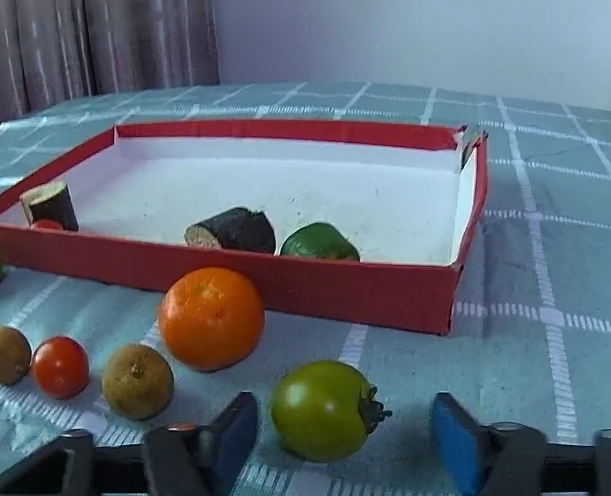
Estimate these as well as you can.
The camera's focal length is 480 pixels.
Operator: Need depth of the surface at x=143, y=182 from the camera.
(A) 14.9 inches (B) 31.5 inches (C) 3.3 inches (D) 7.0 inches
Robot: (A)
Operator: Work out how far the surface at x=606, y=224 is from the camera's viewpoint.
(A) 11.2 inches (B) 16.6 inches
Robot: (A)
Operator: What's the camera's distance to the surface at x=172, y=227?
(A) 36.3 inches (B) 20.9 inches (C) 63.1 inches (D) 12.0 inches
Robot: (D)
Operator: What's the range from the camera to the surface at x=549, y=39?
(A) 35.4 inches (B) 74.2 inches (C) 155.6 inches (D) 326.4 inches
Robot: (A)
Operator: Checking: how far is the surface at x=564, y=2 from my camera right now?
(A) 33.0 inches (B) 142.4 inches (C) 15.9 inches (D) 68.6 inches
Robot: (A)
